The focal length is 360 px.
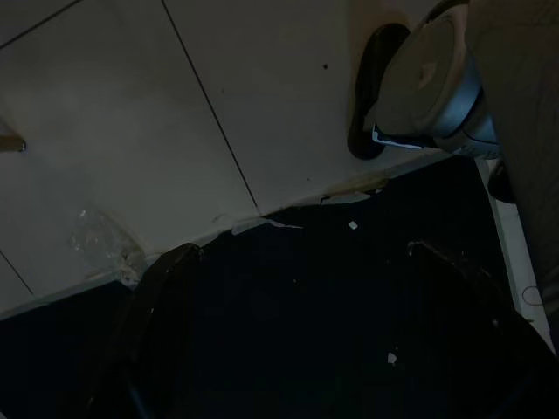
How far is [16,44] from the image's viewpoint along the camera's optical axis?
58.0cm

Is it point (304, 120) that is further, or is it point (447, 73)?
point (304, 120)

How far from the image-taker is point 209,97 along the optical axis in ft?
1.932

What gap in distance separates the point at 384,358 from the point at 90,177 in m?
0.678

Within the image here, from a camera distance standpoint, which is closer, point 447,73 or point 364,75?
point 447,73

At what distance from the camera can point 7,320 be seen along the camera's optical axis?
2.621ft

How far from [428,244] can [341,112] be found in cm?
51.3

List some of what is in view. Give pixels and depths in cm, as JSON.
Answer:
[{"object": "dark mat", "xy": [349, 306], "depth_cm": 70.4}]

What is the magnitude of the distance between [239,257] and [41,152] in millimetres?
414

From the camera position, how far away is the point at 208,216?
67.6 centimetres

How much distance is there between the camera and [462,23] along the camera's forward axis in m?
0.209

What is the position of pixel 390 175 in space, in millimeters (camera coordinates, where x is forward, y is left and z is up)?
(627, -189, 62)

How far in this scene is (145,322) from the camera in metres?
0.071

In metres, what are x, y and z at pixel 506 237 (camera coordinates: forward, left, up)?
(0.631, -0.395, -0.048)

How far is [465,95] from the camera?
8.44 inches

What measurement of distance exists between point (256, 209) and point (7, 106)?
1.552 ft

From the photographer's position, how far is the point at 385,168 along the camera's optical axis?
0.622 meters
